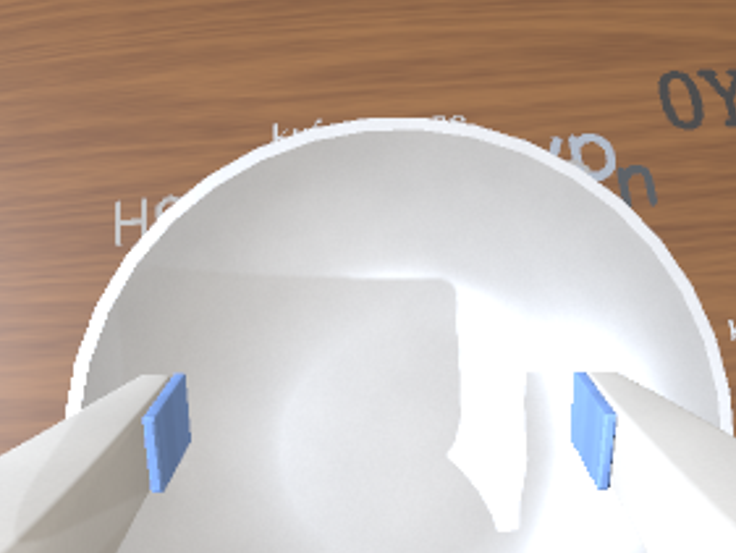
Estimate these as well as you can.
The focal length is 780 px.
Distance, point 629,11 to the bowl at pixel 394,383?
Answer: 131 millimetres.
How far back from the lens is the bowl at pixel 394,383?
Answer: 185 millimetres.
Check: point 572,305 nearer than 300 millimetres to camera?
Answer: Yes.
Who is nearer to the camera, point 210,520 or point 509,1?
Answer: Point 210,520.
